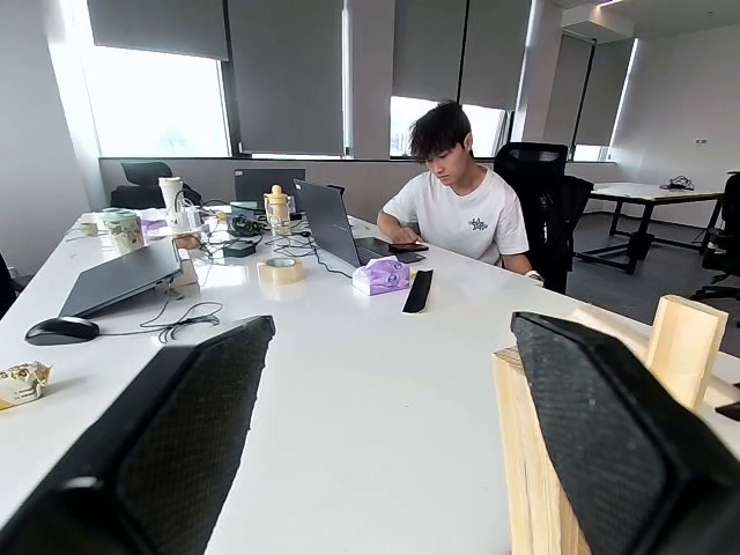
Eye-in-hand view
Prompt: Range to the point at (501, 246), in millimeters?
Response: 1259 mm.

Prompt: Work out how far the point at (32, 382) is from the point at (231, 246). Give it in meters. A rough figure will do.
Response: 0.70 m.

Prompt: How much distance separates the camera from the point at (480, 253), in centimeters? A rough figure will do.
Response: 129 cm.

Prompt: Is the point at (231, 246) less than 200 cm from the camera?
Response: Yep.

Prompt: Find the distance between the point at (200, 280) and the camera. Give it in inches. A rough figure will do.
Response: 35 in.

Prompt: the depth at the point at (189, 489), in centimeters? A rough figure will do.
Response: 6 cm.

